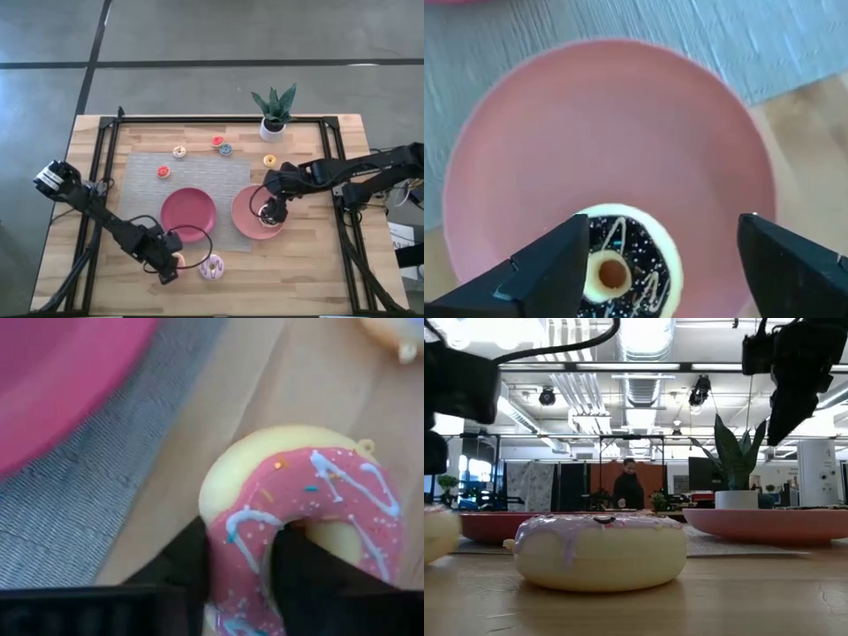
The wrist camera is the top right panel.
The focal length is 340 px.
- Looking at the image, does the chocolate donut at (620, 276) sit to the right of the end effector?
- No.
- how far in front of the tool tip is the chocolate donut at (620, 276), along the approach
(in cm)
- Only counting the approach direction, the chocolate donut at (620, 276) is forward of the fingertip plane by 6.8 centimetres.
